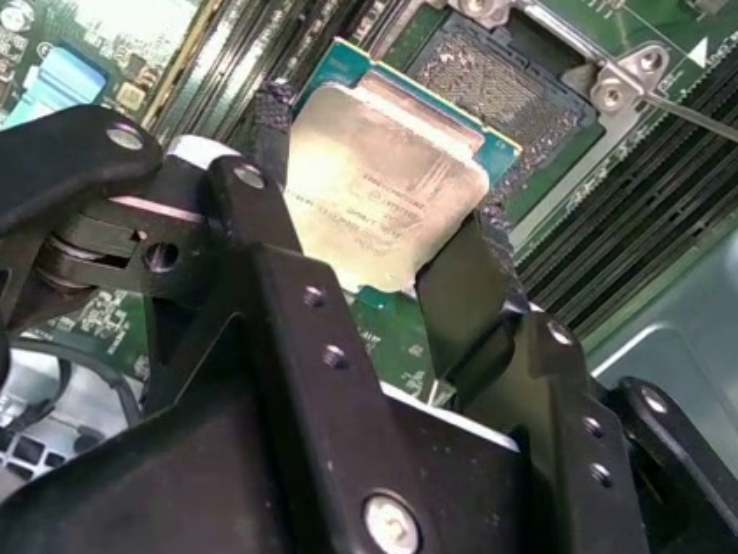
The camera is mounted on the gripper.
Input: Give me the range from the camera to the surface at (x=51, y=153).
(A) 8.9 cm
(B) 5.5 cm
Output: (A) 8.9 cm
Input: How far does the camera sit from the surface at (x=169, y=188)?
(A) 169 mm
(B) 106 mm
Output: (B) 106 mm
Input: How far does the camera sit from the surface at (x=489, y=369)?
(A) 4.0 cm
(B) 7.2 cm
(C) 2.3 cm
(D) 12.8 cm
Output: (D) 12.8 cm
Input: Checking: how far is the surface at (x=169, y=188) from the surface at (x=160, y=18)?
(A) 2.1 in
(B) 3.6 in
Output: (B) 3.6 in
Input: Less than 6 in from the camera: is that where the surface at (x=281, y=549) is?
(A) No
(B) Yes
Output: (B) Yes
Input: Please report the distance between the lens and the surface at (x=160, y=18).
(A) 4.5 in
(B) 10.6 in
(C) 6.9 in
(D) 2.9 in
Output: (C) 6.9 in
